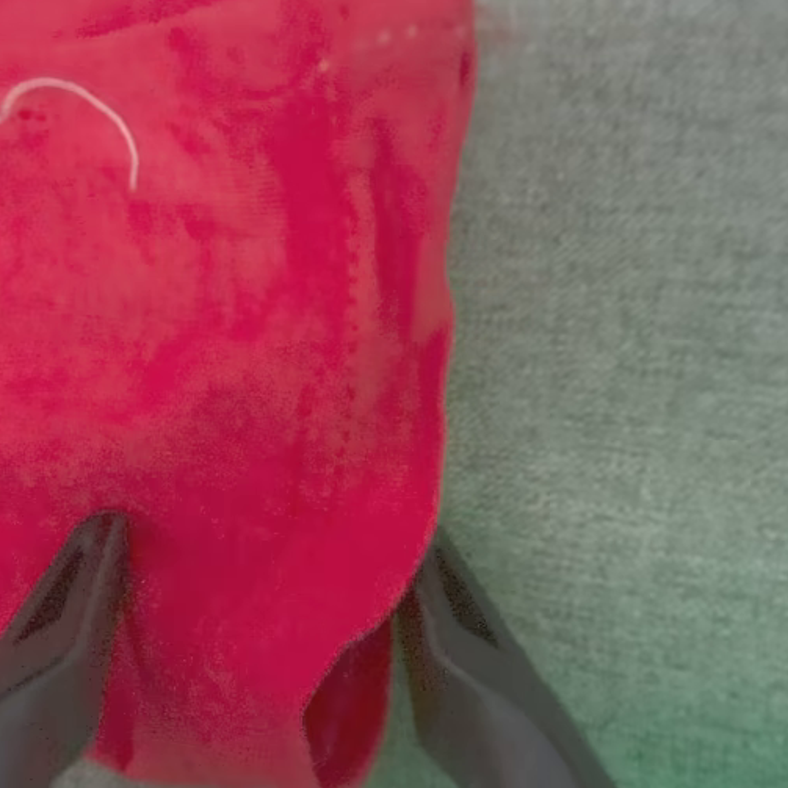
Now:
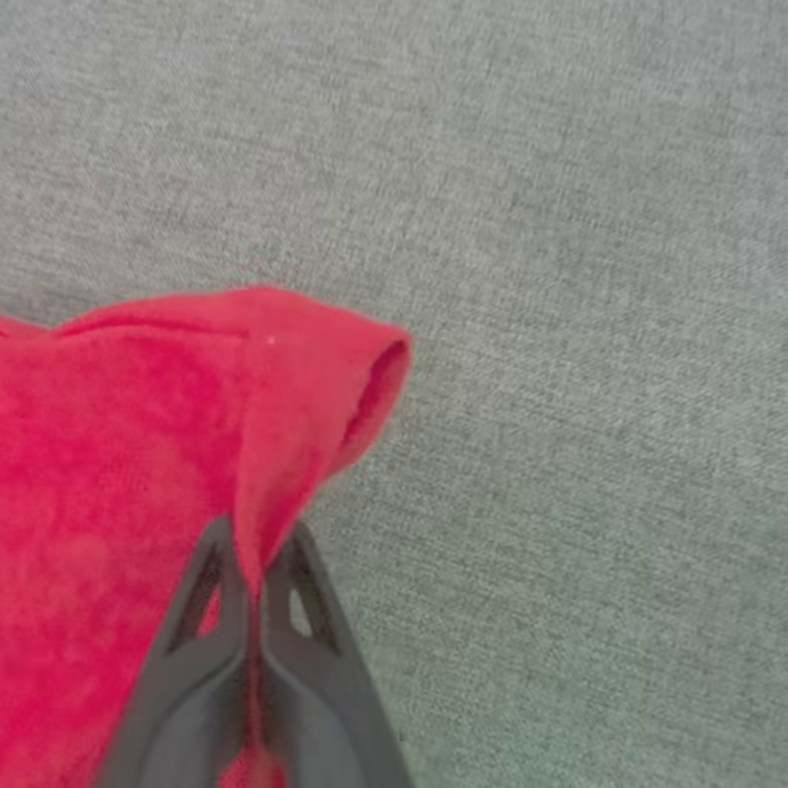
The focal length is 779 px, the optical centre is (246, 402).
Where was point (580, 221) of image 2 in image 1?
out of view
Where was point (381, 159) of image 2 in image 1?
out of view
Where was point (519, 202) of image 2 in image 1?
out of view
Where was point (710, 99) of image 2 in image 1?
out of view
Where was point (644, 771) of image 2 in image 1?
out of view
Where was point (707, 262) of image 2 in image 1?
out of view
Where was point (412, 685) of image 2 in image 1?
out of view
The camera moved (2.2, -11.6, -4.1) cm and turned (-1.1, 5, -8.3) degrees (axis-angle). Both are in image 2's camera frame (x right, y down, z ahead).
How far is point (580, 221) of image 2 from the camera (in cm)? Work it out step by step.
Match in image 1: out of view, so can't triangulate
Depth ≈ 16.3 cm
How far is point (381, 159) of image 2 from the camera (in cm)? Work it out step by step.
Match in image 1: out of view, so can't triangulate
Depth ≈ 16.9 cm
